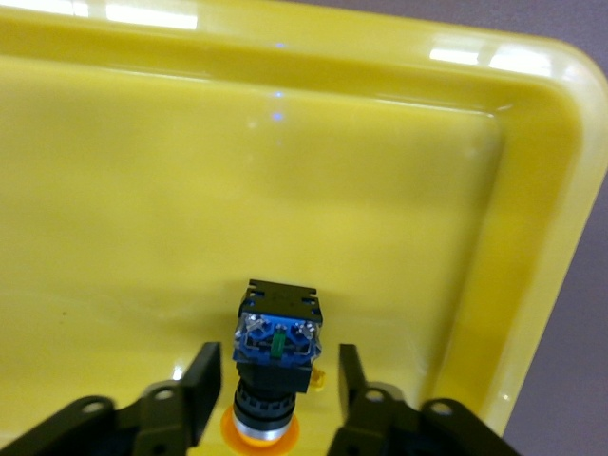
- In this photo, does the yellow button at pixel (x=275, y=347) lie less than 30 cm from the point the shot was taken from?
= yes
- How much distance lies between the spot at (x=351, y=354) and the tray floor at pixel (x=285, y=172), point to point? In cm, please. Digits only.
= 8.0
- Compute the depth of the spot at (x=520, y=196) in camera coordinates. In cm, please. Digits only.
= 15.2
